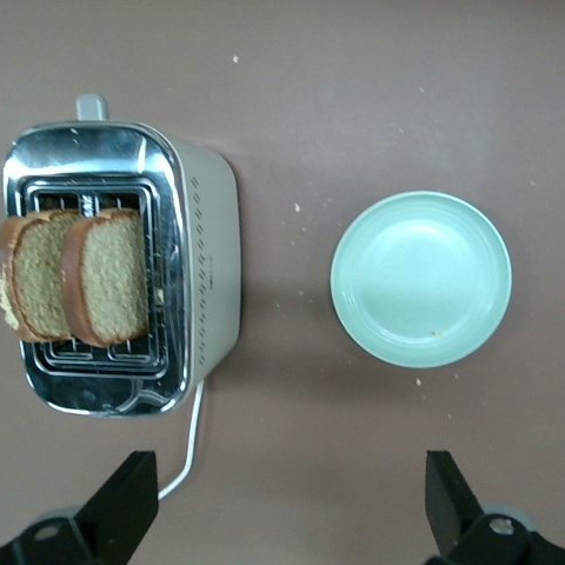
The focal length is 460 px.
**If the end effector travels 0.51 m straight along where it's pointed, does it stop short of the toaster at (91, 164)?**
No

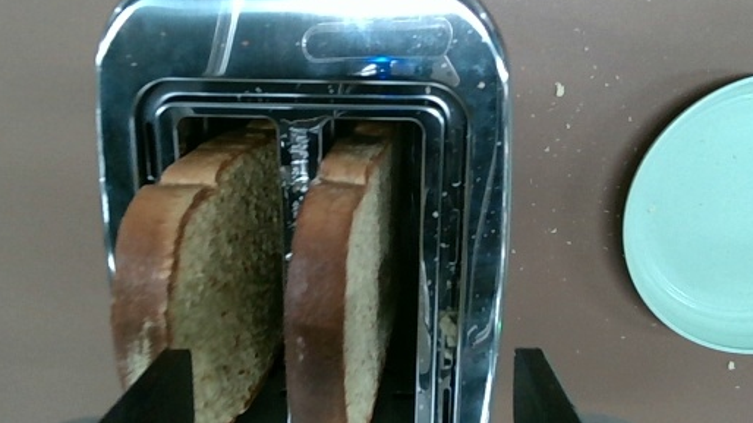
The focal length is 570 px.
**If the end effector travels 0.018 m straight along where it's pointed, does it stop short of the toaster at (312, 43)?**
Yes

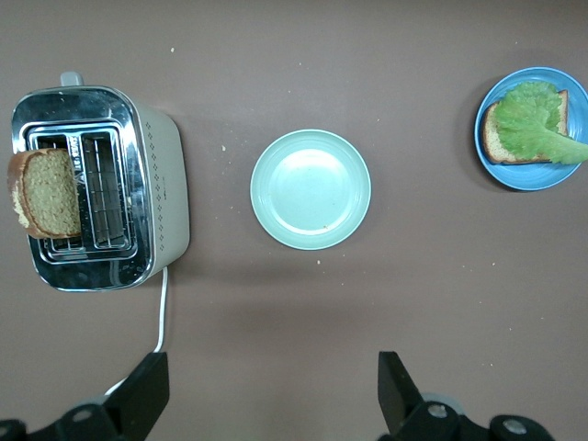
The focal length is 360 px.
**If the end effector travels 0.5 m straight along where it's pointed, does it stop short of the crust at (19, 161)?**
No

